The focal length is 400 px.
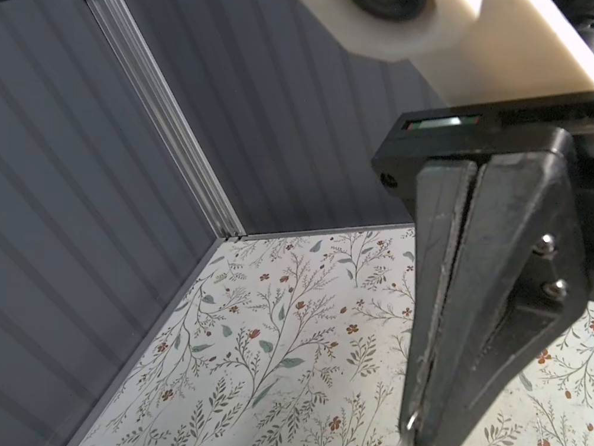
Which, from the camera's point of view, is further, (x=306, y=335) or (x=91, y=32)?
(x=91, y=32)

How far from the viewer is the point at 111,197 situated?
0.71 m

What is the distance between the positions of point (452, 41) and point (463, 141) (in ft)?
0.13

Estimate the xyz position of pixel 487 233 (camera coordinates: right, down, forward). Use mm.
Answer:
(52, 3, 100)

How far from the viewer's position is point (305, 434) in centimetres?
45.4

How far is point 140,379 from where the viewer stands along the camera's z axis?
0.63m

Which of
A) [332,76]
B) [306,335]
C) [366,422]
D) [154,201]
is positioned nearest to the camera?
[366,422]

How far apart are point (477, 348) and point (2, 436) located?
0.63 meters

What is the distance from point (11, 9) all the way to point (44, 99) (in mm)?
98

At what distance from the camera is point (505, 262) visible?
9.5 centimetres

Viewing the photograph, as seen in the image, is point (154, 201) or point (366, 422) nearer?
point (366, 422)

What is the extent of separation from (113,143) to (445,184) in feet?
2.25

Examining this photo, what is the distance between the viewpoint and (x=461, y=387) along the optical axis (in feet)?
0.32

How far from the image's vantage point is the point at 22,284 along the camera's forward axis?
0.59 metres

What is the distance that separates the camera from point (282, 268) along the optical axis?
714 millimetres

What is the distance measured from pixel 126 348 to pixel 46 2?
46.2 cm

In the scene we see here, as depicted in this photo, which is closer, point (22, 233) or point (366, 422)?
point (366, 422)

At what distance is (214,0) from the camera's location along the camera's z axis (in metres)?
0.66

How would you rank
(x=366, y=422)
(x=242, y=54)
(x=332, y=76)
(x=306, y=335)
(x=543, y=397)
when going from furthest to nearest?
(x=242, y=54), (x=332, y=76), (x=306, y=335), (x=366, y=422), (x=543, y=397)

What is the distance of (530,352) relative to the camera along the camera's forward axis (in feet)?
0.38

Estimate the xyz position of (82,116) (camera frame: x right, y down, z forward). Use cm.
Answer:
(-28.9, -13.9, 67.9)

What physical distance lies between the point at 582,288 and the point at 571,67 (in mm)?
69

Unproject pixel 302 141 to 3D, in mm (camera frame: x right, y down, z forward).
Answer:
(18, -134, 736)
